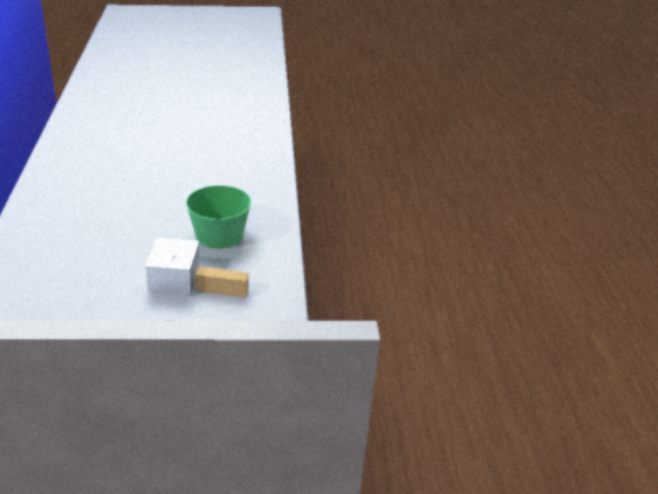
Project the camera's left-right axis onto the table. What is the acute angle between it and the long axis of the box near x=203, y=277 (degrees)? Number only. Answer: 7
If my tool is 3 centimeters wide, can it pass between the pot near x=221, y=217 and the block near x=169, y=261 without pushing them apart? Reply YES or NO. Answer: YES
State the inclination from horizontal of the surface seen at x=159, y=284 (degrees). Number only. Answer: 90
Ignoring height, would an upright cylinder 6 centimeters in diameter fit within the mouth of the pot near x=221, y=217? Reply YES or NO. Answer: YES
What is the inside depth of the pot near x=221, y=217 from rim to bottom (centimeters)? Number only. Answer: 6
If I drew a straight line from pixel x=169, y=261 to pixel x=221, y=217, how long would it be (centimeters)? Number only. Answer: 20
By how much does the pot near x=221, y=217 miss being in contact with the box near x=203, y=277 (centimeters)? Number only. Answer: 8
